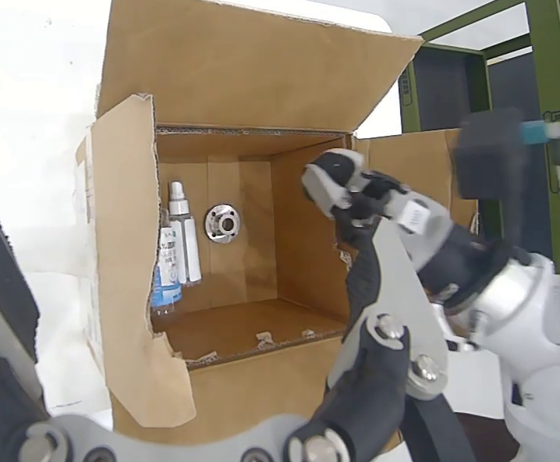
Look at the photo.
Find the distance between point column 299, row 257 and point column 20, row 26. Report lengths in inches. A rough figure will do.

I'd say 19 in.

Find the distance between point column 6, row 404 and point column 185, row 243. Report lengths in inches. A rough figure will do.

I'd say 17 in.

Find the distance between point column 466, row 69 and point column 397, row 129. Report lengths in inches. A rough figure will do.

I'd say 25 in.

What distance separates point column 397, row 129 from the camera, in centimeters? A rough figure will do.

About 76 cm.

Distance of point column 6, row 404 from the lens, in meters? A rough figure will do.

Close to 0.06 m.

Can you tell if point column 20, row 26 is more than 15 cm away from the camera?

yes

